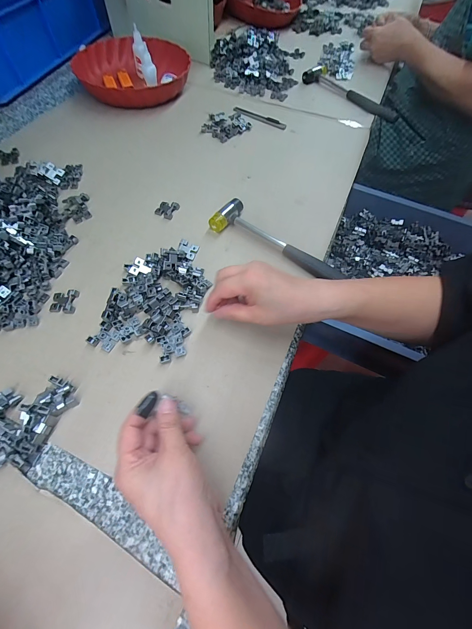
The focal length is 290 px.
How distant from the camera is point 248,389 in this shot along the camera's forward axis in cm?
32.6

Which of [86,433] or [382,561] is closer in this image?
[382,561]

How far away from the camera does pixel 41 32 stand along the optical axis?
0.658 meters

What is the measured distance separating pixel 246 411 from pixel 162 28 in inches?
38.11

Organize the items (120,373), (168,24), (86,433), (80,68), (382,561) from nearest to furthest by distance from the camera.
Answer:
1. (382,561)
2. (86,433)
3. (120,373)
4. (80,68)
5. (168,24)

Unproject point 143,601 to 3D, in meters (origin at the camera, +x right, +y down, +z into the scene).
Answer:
(-0.076, 0.235, 0.235)

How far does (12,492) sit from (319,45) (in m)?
1.147

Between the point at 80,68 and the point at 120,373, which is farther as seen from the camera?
the point at 80,68

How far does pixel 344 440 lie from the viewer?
278 mm

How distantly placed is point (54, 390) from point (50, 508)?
0.109m

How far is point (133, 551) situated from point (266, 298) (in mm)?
259

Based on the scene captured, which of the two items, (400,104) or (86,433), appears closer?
(86,433)

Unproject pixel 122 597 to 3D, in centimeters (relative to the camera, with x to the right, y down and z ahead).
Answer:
(-9.3, 23.2, 23.4)

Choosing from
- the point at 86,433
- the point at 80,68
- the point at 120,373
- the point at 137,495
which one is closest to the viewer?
the point at 137,495

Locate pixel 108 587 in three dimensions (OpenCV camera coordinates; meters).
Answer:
(-0.105, 0.226, 0.237)

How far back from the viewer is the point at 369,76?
2.415ft

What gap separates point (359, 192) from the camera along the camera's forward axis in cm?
72.2

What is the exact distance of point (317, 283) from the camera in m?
0.313

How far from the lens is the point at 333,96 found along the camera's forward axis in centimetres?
65.6

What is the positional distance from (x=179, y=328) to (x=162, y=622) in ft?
0.861

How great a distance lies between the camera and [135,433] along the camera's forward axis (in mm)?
248

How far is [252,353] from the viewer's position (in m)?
0.350

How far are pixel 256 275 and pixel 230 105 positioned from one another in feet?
1.805
